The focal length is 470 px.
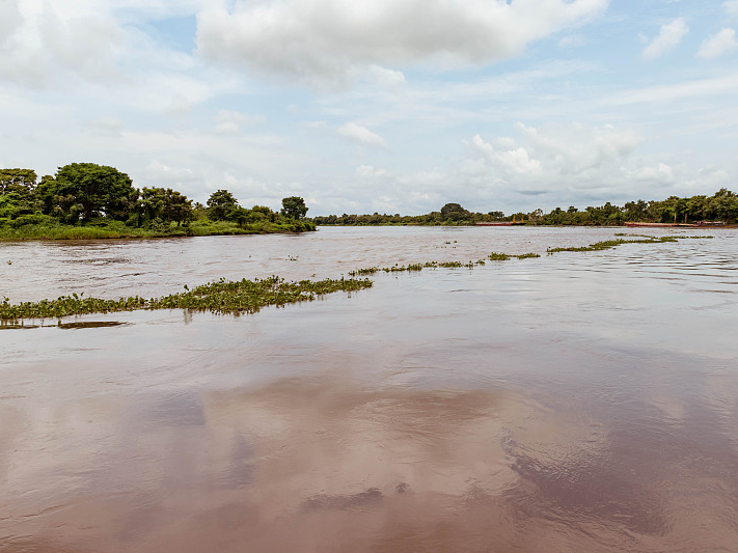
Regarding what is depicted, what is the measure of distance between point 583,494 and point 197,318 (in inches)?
445

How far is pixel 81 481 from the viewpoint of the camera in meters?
4.94

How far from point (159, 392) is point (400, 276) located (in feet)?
55.3

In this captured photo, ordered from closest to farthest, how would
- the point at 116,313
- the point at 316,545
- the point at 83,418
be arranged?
1. the point at 316,545
2. the point at 83,418
3. the point at 116,313

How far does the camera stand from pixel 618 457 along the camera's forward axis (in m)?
5.17

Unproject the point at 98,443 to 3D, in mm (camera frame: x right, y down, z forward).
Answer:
(-3257, 2016, 5767)

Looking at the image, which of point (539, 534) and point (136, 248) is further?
point (136, 248)

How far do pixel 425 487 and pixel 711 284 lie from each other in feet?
65.7

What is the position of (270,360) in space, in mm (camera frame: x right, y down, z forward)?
(-1907, 1638, 9190)

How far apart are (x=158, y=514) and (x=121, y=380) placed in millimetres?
4330

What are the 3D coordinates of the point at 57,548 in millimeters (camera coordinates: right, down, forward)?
(-2597, 2274, 4012)

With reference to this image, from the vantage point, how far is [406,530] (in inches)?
161

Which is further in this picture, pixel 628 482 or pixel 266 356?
pixel 266 356

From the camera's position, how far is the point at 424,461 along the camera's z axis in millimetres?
5211

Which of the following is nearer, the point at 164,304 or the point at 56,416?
the point at 56,416

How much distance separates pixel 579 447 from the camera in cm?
543

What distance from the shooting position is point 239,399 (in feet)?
23.4

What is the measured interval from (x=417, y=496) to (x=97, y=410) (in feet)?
16.0

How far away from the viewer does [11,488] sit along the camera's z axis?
4864mm

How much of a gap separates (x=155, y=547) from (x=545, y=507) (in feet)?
11.3

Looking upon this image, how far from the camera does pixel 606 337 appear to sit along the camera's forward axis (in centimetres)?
1052

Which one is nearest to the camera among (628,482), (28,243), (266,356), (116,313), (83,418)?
(628,482)

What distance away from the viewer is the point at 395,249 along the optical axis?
47463mm
